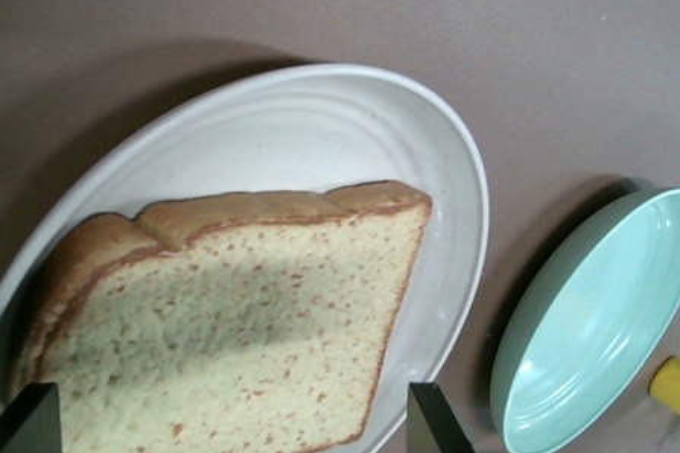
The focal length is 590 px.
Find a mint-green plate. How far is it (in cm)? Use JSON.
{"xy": [594, 313], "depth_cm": 41.0}
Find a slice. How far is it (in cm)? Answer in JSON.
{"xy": [209, 333], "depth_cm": 18.4}
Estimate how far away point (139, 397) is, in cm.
18.0
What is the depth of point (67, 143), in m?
0.162
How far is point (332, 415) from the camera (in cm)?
23.9
